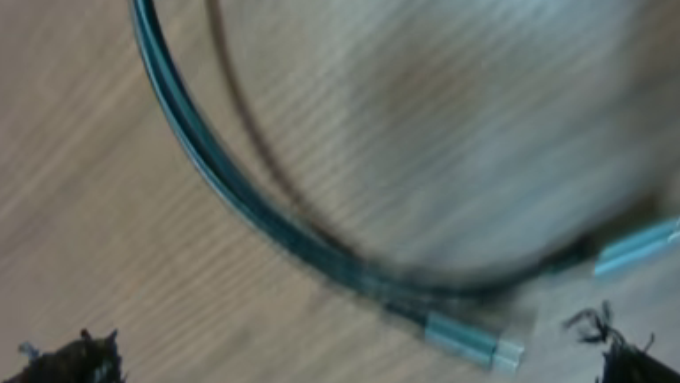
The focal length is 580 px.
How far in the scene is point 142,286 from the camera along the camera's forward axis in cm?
23.4

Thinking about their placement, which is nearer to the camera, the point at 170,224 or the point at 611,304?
the point at 611,304

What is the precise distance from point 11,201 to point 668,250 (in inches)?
9.67

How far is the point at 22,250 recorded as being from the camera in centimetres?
25.8

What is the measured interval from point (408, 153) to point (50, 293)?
0.19 m

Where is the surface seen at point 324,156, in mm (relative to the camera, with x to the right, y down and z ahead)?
(-4, -11, 175)

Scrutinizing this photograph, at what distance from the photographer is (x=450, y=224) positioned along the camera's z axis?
0.17 m

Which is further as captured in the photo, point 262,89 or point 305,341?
point 305,341

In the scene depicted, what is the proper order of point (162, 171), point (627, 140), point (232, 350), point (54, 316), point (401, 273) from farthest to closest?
point (54, 316), point (232, 350), point (162, 171), point (401, 273), point (627, 140)

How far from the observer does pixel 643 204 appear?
14.2cm

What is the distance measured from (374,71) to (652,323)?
102mm

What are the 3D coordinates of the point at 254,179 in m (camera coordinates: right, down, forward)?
(-0.028, -0.004, 0.190)

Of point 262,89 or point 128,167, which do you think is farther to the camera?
point 128,167

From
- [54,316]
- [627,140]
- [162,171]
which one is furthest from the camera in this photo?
[54,316]

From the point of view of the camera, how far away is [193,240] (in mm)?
212

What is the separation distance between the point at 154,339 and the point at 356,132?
0.14 m

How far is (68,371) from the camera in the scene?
0.08 metres

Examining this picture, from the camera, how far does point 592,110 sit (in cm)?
13.8

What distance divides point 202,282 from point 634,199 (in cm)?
15.1

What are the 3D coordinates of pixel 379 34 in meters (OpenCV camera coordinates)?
(0.011, -0.042, 0.153)

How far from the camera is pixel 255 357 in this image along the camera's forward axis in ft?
0.73

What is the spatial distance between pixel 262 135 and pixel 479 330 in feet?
0.30

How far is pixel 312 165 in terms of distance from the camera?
0.18 meters
